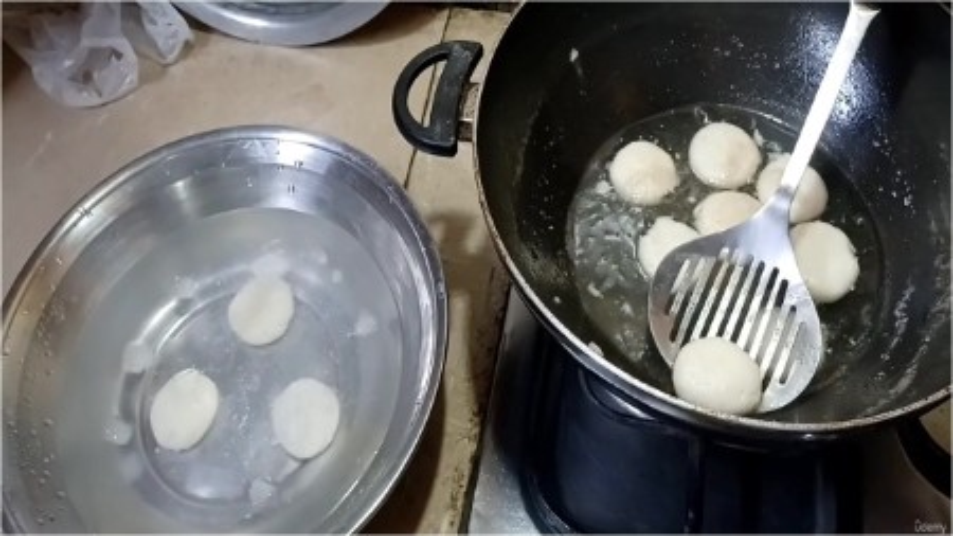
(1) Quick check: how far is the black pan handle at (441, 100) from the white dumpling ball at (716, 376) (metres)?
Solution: About 0.210 meters apart.
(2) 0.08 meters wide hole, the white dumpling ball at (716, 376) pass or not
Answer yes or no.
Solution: yes
